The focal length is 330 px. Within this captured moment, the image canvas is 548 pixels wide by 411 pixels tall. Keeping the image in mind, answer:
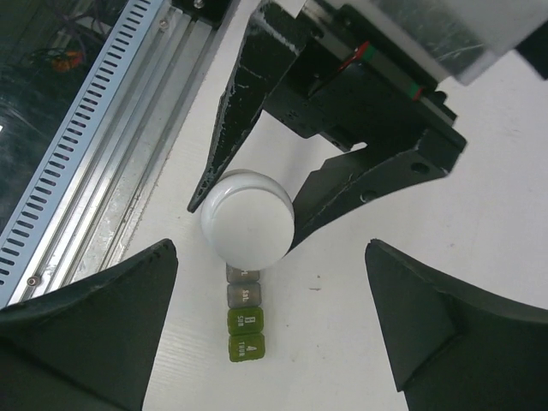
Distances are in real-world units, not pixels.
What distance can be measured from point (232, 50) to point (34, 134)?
26.3 centimetres

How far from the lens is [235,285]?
384 millimetres

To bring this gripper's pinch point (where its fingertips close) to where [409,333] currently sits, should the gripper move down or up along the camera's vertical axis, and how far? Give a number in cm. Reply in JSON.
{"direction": "down", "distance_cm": 2.2}

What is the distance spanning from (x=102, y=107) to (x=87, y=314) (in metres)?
0.395

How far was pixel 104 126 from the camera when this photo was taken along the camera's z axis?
40.2 centimetres

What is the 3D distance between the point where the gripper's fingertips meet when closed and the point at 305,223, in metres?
0.041

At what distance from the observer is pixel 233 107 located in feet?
0.494

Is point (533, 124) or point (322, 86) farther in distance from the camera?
point (533, 124)

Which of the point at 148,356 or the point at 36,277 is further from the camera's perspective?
the point at 36,277

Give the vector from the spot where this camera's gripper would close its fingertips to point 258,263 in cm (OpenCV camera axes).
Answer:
(-0.7, 0.8, 0.6)

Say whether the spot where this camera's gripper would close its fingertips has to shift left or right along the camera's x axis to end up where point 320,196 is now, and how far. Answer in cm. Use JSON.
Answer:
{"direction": "right", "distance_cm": 2.6}

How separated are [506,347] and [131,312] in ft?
0.317

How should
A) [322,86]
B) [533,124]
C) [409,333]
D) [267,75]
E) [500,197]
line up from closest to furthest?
[409,333] < [267,75] < [322,86] < [500,197] < [533,124]

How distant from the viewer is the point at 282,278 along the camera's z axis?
41.9 centimetres

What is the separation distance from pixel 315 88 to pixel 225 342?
32.8 cm

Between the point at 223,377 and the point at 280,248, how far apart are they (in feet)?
0.985

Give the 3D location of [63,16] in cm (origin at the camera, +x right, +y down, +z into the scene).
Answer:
(-26.3, -23.8, 41.0)

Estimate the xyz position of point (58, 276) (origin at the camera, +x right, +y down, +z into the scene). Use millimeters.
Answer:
(-242, 76, 369)

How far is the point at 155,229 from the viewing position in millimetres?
395

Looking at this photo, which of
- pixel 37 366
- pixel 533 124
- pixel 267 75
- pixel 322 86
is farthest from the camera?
pixel 533 124

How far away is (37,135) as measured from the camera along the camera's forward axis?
0.384 meters

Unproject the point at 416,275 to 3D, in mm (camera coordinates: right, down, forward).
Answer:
(43, 20, 101)

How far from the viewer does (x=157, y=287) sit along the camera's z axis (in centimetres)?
12.4

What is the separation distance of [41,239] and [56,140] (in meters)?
0.116

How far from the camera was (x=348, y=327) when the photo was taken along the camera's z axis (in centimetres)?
42.9

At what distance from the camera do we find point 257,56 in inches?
5.01

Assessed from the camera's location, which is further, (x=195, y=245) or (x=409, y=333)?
(x=195, y=245)
